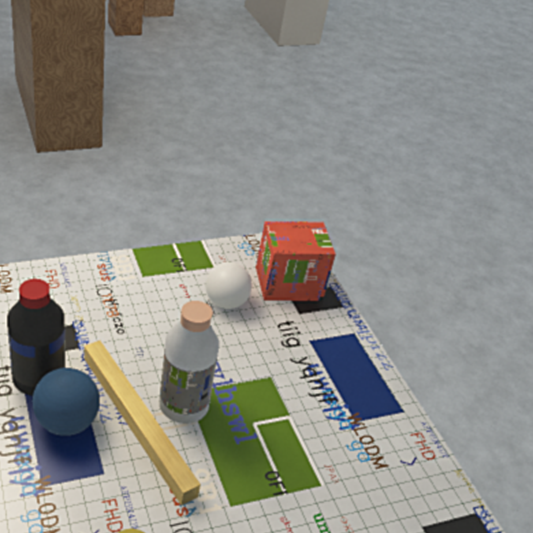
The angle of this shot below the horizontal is 39 degrees.
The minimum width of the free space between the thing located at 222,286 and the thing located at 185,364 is 0.115m.
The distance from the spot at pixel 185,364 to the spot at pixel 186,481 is 0.110m.
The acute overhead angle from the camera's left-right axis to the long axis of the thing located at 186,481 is 54 degrees.
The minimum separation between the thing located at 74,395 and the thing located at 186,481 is 0.021m.
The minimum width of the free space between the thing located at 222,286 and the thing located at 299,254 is 0.020m.
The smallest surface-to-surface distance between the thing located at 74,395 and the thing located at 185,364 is 0.065m.
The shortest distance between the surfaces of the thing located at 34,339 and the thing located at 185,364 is 0.104m.
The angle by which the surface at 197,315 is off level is 2 degrees.
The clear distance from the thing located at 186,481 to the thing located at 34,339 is 0.025m.
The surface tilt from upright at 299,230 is 90 degrees.
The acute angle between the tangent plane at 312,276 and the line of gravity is 0 degrees.
